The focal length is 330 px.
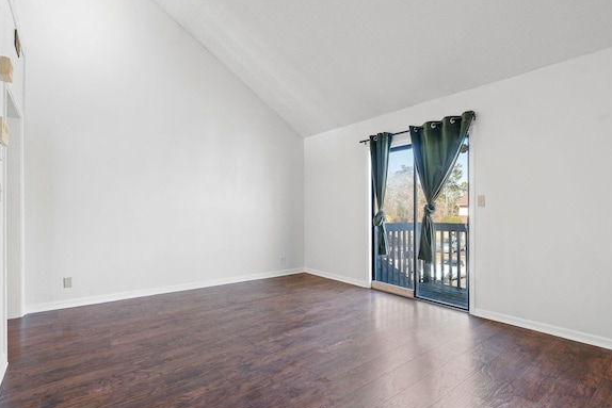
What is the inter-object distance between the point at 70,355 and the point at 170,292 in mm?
1850

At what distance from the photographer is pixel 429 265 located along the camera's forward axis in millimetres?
4030

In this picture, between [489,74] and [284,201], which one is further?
[284,201]

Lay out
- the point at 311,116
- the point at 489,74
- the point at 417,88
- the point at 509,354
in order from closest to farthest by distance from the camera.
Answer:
the point at 509,354 → the point at 489,74 → the point at 417,88 → the point at 311,116

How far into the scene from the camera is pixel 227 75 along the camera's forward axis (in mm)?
5030

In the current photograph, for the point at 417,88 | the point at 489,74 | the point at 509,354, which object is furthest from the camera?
the point at 417,88

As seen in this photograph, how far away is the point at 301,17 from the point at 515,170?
8.86 ft

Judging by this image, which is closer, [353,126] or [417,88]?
[417,88]

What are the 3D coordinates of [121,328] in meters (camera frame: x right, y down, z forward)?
(-1.75, 1.18, 3.19)

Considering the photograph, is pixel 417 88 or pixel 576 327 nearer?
pixel 576 327

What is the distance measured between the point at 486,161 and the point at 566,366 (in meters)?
1.91

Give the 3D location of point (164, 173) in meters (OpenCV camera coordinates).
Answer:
(-1.91, -0.42, 4.50)

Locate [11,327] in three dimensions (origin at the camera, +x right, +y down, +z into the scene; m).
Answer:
(-2.80, 1.17, 3.25)

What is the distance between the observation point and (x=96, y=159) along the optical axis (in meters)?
4.05

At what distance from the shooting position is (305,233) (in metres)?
5.85

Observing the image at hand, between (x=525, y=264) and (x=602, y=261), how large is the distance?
0.58 metres

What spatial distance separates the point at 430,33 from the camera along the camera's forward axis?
300 cm

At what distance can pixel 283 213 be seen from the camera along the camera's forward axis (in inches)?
221

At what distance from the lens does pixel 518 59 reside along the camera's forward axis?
2.89 meters

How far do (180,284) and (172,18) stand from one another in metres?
3.70

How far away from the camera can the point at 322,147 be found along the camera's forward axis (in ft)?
18.0

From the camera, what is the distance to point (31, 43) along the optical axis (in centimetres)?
370

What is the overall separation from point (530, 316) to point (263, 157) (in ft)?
13.6
